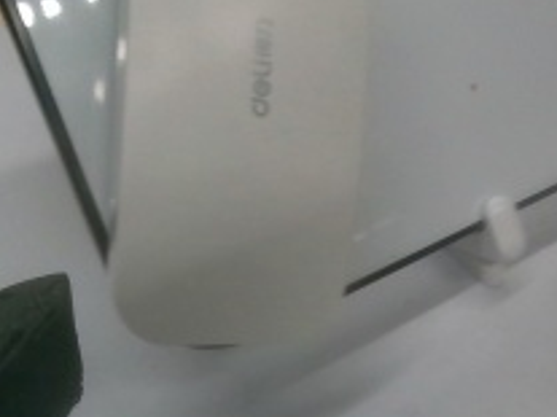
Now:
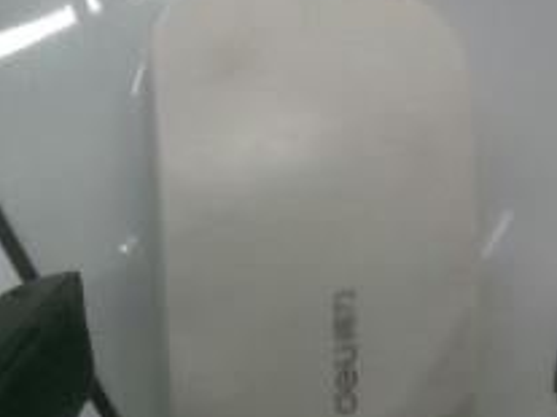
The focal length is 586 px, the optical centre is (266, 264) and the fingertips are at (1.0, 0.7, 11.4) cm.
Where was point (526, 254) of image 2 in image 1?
[409, 100]
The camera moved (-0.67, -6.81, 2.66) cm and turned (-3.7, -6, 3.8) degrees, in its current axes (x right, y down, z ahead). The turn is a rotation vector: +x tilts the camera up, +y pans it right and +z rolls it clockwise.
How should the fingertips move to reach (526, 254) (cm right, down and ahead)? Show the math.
Same point in image 1: (409, 100)
Lens distortion: small
Corrected for the turn = (409, 100) rotated by (3.7, 6, -3.8) degrees = (467, 41)
Parallax in y = 41 - 254 = -213 px
Pixels from centre = 41 - 264 = -223 px
Depth = (focal length * move down - pixels from centre * move ahead) / parallax = (586 * (-6.81) - (-223) * 2.66) / (-213) = (-3990.66 - (-593.18)) / (-213) = -3397.48 / (-213) = 16.0 cm
Right of the camera = (x - centre x) * depth / focal length = (526 - 266) * 16.0 / 586 = 7.1 cm
Down from the camera = (y - centre y) * depth / focal length = (254 - 264) * 16.0 / 586 = -0.3 cm
Offset = (right, down, depth) - fingertips = (7.1, -0.3, 16.0) - (1.0, 0.7, 11.4) = (6.1, -1.0, 4.6) cm
Between the fingers? no
